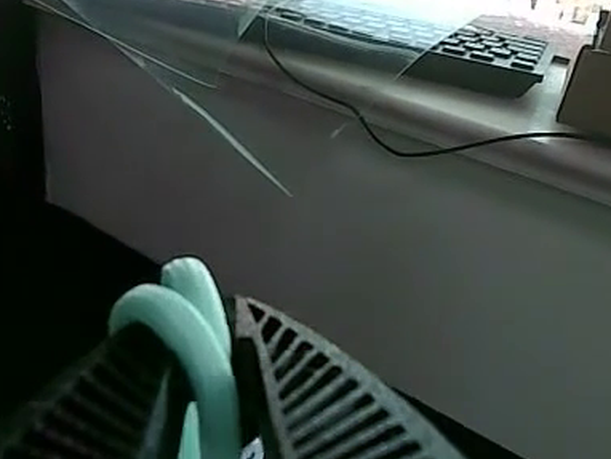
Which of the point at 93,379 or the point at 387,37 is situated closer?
the point at 93,379

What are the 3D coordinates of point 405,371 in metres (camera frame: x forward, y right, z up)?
(0.627, 0.085, -0.121)

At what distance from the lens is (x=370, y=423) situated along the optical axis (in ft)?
0.330

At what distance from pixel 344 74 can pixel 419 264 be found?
159 mm

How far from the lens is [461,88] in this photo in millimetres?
531

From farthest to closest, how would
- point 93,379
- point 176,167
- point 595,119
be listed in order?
point 176,167
point 595,119
point 93,379

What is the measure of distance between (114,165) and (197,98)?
0.204m

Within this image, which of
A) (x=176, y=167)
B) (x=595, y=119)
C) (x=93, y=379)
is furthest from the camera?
(x=176, y=167)

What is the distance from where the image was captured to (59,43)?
765mm

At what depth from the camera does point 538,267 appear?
0.509m

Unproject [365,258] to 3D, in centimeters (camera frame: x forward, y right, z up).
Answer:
(60.0, 5.0, -2.4)

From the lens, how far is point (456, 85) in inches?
20.96

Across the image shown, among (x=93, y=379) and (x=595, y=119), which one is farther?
(x=595, y=119)

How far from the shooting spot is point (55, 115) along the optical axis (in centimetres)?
82.3

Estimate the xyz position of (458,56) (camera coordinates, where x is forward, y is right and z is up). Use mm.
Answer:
(532, 113, 128)

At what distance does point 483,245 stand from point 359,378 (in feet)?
1.427

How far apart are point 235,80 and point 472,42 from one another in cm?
19.3

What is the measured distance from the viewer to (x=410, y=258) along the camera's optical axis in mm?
572

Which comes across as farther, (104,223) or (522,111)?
(104,223)

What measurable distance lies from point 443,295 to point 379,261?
0.058 m

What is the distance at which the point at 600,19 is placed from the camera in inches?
19.12

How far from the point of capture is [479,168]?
501mm

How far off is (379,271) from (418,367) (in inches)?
3.53
